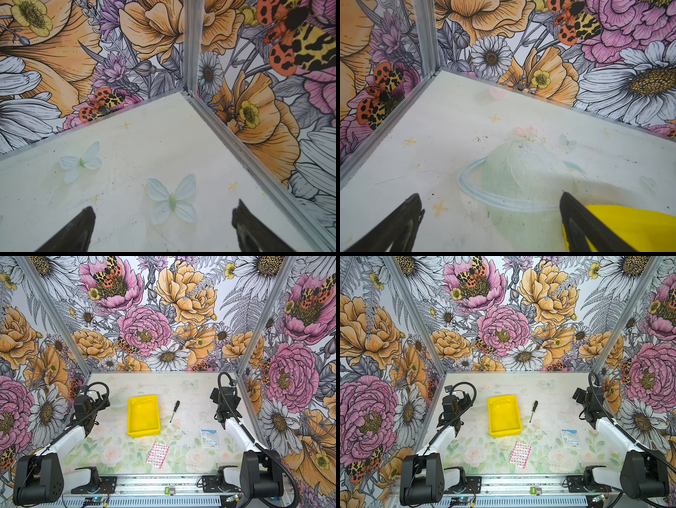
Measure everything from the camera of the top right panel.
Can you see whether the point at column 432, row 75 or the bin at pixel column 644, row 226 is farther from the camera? point at column 432, row 75
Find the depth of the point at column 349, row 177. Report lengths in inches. 8.1
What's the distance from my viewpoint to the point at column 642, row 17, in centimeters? 33.4
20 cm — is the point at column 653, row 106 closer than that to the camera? No.
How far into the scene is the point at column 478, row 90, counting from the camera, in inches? 16.3
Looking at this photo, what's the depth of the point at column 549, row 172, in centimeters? 31.6
